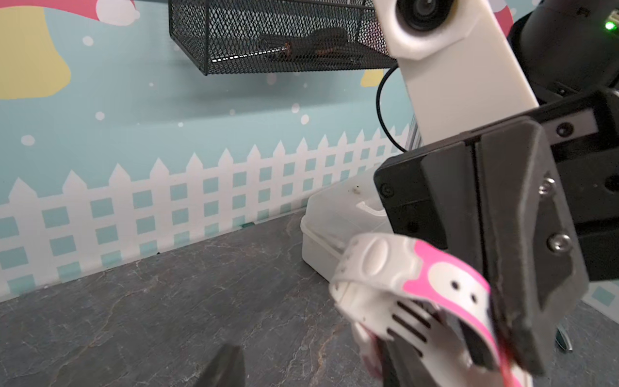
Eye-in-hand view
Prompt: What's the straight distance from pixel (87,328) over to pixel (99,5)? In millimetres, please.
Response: 405

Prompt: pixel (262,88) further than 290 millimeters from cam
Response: Yes

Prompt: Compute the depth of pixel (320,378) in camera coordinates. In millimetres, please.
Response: 439

